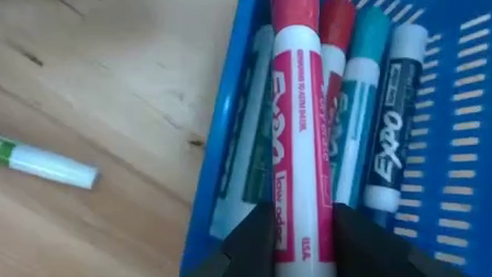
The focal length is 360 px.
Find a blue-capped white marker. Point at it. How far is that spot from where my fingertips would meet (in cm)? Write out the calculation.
Where the fingertips would meet: at (303, 215), depth ≈ 10.9 cm
Blue-capped white marker: at (348, 135), depth ≈ 16.0 cm
Forward = object depth − fingertip depth = 16.0 − 10.9 = 5.1 cm
Right of the fingertips ≈ 2.5 cm
Down from the fingertips ≈ -2.7 cm
Distance = √(forward² + right² + down²) = √(5.1² + 2.5² + (-2.7)²) = 6.3 cm
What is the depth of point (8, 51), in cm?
14.0
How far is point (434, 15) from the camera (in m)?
0.172
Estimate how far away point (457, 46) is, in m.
0.166
